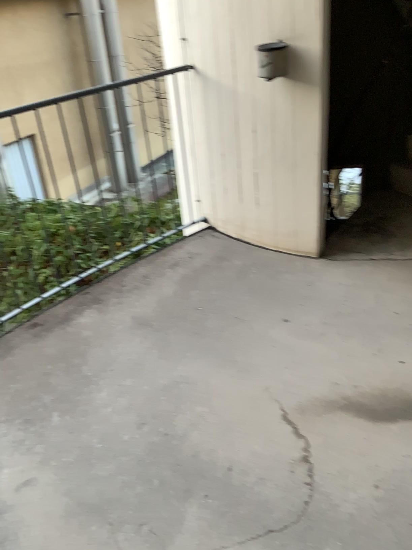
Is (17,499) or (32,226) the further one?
(32,226)

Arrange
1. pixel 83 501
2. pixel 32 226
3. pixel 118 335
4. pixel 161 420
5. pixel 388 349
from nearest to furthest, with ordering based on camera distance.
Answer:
pixel 83 501 < pixel 161 420 < pixel 388 349 < pixel 118 335 < pixel 32 226

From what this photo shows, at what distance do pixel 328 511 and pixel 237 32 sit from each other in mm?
2251

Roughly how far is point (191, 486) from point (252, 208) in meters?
1.82

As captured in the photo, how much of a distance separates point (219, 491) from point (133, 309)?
1.20m

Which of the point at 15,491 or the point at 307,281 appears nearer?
the point at 15,491

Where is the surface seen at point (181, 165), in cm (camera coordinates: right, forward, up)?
(-16, 346, 71)

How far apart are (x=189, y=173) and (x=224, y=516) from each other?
7.54 feet

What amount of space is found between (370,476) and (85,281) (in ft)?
6.14

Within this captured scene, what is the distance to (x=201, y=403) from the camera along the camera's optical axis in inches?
84.0

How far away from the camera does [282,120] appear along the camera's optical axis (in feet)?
9.30

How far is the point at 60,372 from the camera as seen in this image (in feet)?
7.73

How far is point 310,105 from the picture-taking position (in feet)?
8.93

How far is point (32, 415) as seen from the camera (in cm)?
213

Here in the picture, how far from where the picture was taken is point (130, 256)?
3.26 meters

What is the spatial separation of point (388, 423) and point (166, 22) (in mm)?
2536

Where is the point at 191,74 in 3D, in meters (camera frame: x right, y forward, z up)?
(-0.08, 3.13, 1.17)

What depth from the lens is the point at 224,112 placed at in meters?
3.03

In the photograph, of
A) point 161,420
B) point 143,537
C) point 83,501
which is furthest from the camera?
point 161,420

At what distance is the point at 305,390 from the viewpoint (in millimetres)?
2154

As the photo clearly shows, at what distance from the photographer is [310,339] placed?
2.44 m

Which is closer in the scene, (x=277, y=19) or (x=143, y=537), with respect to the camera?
(x=143, y=537)

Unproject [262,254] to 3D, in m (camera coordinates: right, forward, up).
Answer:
(0.33, 3.20, 0.12)
